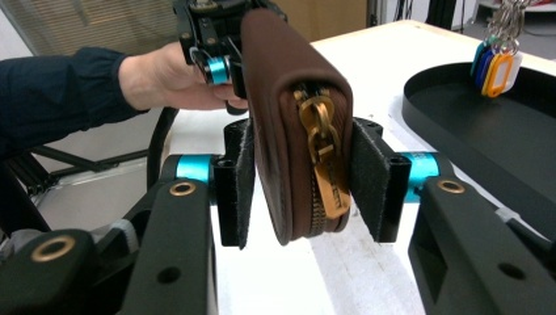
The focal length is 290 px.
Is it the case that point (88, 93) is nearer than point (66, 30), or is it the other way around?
point (88, 93)

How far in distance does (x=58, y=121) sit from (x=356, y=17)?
6.436 feet

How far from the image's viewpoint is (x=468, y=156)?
24.7 cm

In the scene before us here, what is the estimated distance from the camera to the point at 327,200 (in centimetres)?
9.6

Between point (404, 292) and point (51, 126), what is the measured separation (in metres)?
0.382

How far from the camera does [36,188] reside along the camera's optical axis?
1416 mm

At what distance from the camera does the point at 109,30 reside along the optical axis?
147.3 cm

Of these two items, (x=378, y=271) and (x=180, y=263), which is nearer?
(x=180, y=263)

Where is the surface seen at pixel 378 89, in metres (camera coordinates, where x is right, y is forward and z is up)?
(0.144, 0.407, 0.096)

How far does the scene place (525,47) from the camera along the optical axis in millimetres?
1863

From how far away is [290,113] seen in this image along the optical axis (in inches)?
3.54

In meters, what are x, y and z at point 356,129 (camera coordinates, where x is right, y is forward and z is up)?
(0.027, 0.097, 0.009)

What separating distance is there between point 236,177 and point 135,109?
0.972 feet

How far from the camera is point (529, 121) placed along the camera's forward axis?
29.8 centimetres

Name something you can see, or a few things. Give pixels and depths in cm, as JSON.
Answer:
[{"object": "wallet", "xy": [282, 110], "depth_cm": 8.9}]

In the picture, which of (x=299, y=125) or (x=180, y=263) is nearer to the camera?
(x=180, y=263)

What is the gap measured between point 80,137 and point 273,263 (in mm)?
1982

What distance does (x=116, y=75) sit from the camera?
0.981 ft
